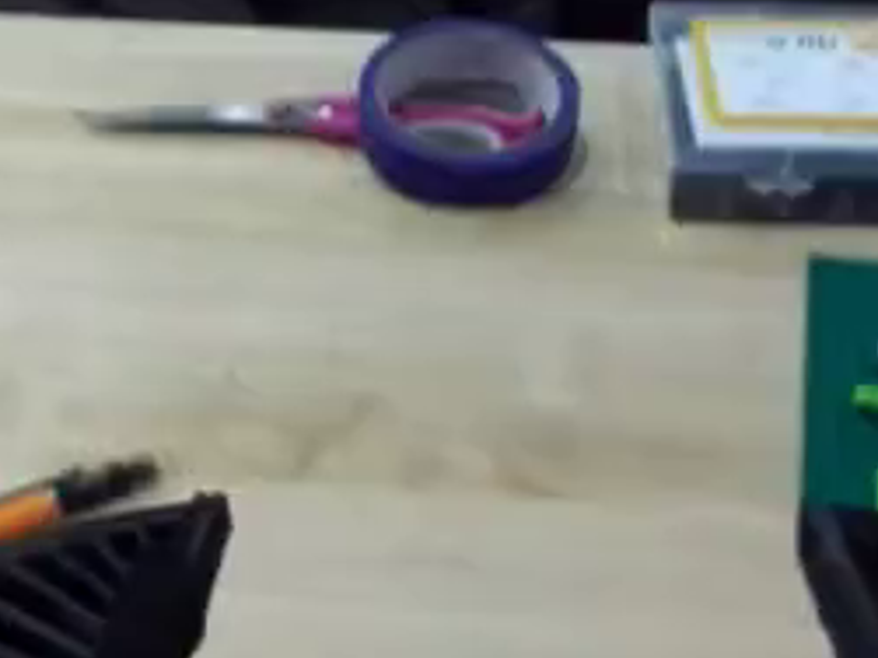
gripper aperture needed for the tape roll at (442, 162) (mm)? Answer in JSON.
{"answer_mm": 92}
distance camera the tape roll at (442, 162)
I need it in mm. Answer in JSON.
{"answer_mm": 523}
